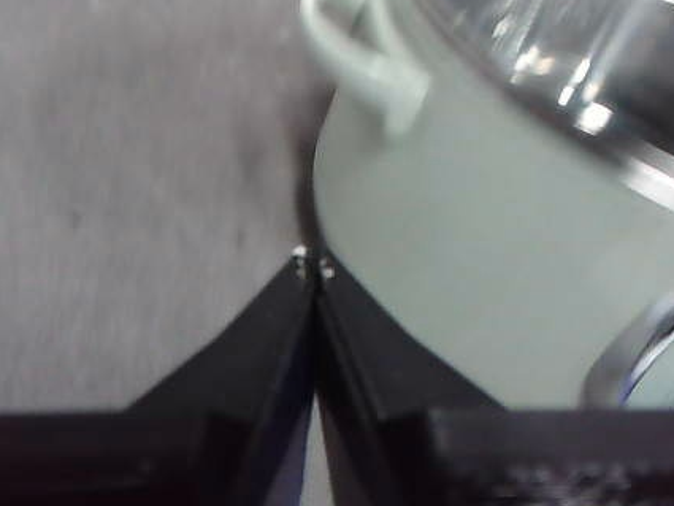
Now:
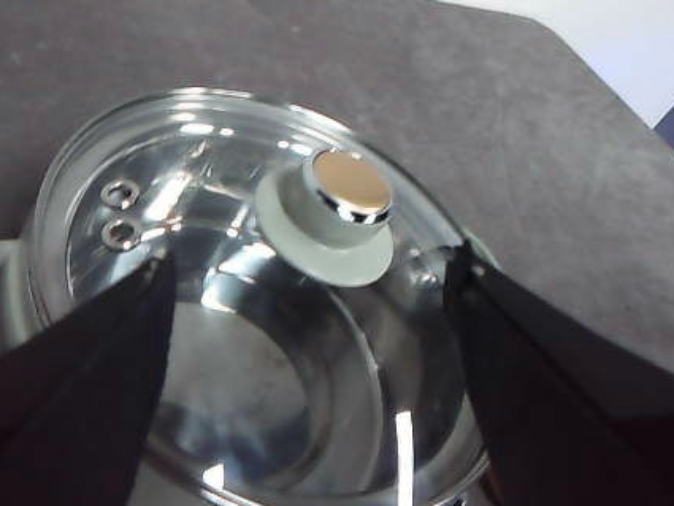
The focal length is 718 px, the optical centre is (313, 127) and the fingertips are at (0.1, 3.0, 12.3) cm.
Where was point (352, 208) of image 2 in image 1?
out of view
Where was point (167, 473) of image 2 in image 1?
[585, 153]
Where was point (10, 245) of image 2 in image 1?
out of view
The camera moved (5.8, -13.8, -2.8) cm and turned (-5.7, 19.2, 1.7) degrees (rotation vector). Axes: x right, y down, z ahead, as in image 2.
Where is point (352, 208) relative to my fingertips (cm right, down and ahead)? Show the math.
Match in image 1: out of view, so can't triangulate
Depth by eye ≈ 30.5 cm
Right of the camera = (x − centre x) × depth ÷ focal length = (352 − 313) × 30.5 ÷ 718 = 1.7 cm
Down from the camera = (y − centre y) × depth ÷ focal length = (208 − 127) × 30.5 ÷ 718 = 3.4 cm
Offset = (right, down, depth) − fingertips = (1.7, 3.4, 30.5) − (0.1, 3.0, 12.3) = (1.6, 0.4, 18.2) cm
Between the fingers? no
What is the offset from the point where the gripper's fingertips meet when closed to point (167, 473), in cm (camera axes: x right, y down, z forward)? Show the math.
Match in image 1: (585, 153)
Lens distortion: small
Corrected for the turn = (585, 153) rotated by (5.7, -19.2, -1.7) degrees = (332, 77)
Shift in y = 77 − 473 = -396 px
Pixels from centre = 77 − 127 = -50 px
Depth = (focal length × move down − pixels from centre × move ahead) ÷ shift = (718 × (-13.8) − (-50) × (-2.8)) ÷ (-396) = (-9908.4 − 140) ÷ (-396) = -10048.4 ÷ (-396) = 25.4 cm
Right of the camera = (x − centre x) × depth ÷ focal length = (167 − 313) × 25.4 ÷ 718 = -5.2 cm
Down from the camera = (y − centre y) × depth ÷ focal length = (473 − 127) × 25.4 ÷ 718 = 12.2 cm
Offset = (right, down, depth) − fingertips = (-5.2, 12.2, 25.4) − (0.1, 3.0, 12.3) = (-5.3, 9.2, 13.1) cm
Between the fingers? no
